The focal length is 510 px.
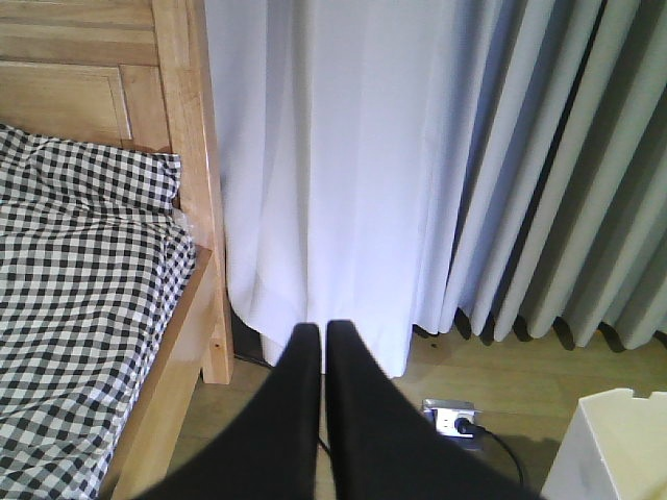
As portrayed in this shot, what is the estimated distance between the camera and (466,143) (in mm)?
1042

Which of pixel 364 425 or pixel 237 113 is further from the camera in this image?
pixel 237 113

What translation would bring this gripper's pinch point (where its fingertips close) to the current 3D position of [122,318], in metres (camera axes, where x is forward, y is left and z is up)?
(0.558, 0.262, -0.088)

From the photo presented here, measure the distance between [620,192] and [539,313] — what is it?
1.154 ft

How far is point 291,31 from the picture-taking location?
0.882 m

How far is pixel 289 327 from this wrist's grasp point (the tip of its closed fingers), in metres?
1.003

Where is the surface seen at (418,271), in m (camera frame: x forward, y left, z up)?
(1.088, -0.202, -0.092)

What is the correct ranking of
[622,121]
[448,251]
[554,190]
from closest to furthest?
1. [622,121]
2. [554,190]
3. [448,251]

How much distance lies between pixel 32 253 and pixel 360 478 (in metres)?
0.774

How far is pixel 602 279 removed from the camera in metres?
1.239

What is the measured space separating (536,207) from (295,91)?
0.608 metres

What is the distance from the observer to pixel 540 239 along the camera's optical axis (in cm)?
117.0

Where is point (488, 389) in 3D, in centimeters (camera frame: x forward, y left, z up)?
(126.9, -40.5, -39.4)

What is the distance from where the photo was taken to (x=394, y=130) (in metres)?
0.942

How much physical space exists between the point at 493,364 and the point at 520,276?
0.848ft

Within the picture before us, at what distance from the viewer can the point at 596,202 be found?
1.124 metres

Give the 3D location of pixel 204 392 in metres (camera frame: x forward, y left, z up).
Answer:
(1.218, 0.277, -0.387)

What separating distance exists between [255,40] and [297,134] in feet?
0.589

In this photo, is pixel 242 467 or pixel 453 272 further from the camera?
pixel 453 272

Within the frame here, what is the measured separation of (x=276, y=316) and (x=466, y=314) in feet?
1.863

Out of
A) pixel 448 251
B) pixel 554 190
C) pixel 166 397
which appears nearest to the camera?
pixel 166 397

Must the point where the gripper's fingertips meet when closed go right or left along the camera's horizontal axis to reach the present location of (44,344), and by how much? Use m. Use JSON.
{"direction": "left", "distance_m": 0.340}

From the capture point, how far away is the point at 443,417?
1158 mm

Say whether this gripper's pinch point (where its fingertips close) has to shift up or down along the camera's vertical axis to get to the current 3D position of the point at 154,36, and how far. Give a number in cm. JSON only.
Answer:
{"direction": "up", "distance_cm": 32.0}

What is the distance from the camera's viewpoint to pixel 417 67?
2.901 feet

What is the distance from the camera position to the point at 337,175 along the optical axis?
0.966m
